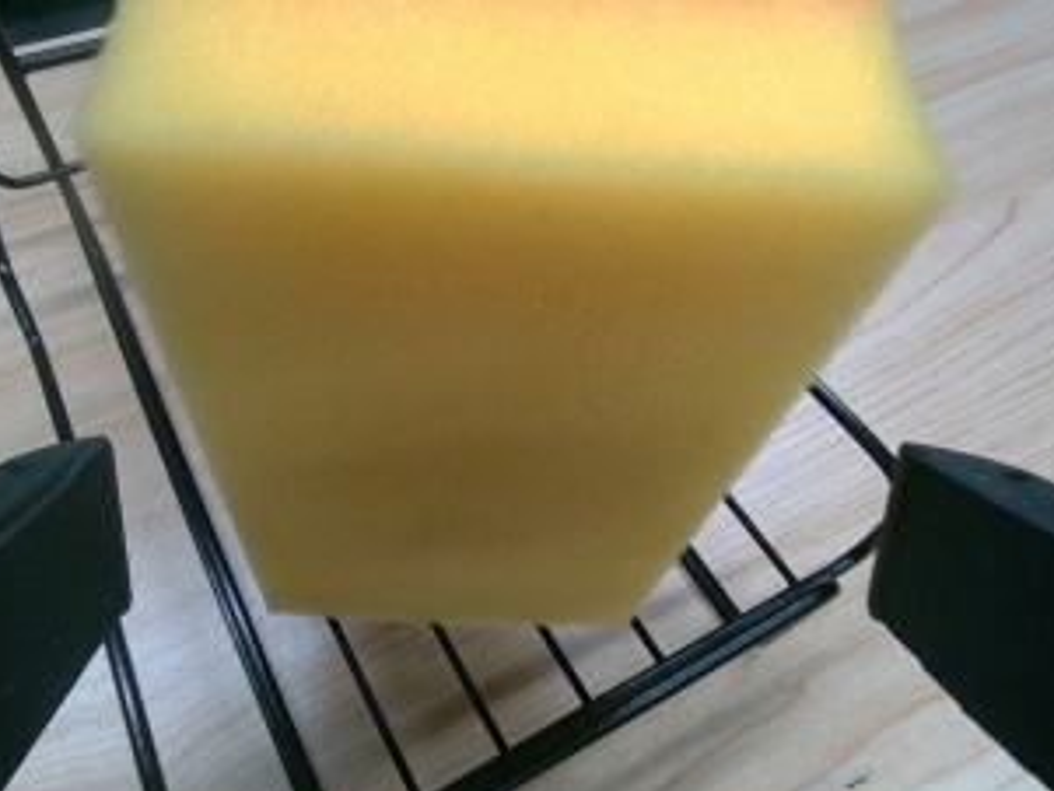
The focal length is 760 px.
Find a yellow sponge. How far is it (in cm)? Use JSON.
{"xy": [519, 229], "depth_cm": 6.2}
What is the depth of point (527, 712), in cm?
17.3
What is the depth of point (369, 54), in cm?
6.1
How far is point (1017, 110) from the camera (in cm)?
29.5
